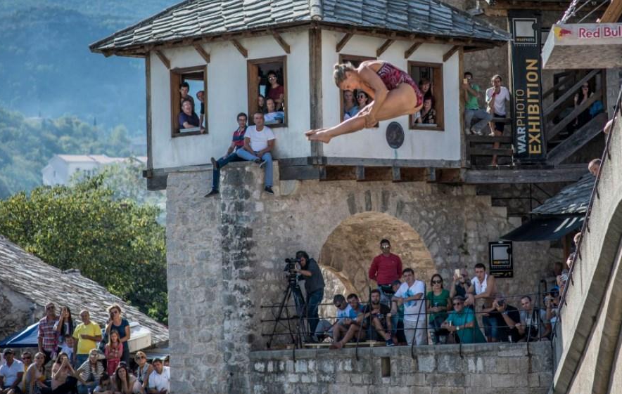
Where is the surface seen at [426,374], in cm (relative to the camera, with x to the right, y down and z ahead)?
(163, 250, 2156)

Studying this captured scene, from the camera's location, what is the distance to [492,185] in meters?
27.6

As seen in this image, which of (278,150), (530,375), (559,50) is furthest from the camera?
(278,150)

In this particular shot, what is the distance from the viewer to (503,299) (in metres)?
21.2

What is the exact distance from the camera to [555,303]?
21.3 metres

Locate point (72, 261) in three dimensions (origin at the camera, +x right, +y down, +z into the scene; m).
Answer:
(-7.53, 2.04, 48.32)

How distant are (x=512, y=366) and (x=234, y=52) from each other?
7.35 meters

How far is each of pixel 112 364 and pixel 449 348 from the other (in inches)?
268

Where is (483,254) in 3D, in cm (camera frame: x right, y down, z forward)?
(304, 102, 2709)

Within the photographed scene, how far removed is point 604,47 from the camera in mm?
12816

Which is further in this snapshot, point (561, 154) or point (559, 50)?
point (561, 154)

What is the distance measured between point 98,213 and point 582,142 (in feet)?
85.5

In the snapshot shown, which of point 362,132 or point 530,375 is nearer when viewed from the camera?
point 530,375

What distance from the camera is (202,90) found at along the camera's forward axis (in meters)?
25.3

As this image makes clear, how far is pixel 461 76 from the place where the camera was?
26007 mm

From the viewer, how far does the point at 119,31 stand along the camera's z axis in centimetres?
2576

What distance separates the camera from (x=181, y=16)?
25.7 meters

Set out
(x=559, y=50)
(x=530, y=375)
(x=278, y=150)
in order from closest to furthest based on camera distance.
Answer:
(x=559, y=50), (x=530, y=375), (x=278, y=150)

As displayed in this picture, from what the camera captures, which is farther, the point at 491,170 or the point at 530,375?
the point at 491,170

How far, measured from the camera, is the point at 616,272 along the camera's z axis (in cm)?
1494

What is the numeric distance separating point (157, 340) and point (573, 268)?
14.8 metres

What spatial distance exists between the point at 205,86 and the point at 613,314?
11109 mm

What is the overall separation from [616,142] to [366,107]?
2385 millimetres
